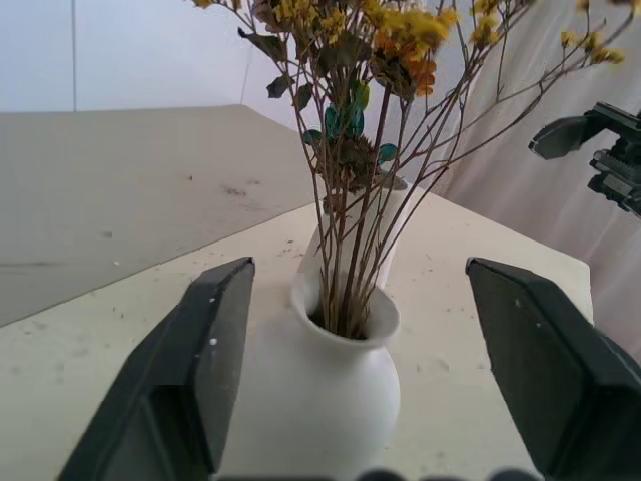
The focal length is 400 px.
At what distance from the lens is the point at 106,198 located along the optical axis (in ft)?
1.413

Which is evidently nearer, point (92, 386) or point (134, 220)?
point (92, 386)

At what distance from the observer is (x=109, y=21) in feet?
1.937

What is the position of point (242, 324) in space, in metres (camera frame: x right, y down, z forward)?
(-0.018, 0.018, 0.091)

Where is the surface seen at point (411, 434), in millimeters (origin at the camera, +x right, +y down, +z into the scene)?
(65, 137, 282)

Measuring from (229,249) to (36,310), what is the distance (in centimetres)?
18.0

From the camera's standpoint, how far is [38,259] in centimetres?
32.6

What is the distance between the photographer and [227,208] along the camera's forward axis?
0.490m

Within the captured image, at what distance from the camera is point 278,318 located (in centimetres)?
17.1

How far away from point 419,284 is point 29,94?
0.591 metres

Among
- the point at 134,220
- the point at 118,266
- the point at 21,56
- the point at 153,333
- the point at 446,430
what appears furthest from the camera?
the point at 21,56

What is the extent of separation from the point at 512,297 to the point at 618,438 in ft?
0.095

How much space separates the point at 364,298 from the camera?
0.595 ft

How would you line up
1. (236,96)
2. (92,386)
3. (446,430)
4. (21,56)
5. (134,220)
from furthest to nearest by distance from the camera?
(236,96), (21,56), (134,220), (446,430), (92,386)

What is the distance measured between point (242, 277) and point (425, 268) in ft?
1.452

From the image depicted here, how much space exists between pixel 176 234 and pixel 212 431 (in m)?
0.370

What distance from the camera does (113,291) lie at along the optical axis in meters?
0.321

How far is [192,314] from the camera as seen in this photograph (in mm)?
71

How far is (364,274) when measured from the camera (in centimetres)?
18.2

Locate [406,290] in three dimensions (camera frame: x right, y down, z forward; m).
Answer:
(0.096, 0.053, 0.447)

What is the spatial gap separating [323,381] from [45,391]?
0.625 feet

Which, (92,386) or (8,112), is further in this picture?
(8,112)

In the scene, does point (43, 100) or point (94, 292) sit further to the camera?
point (43, 100)
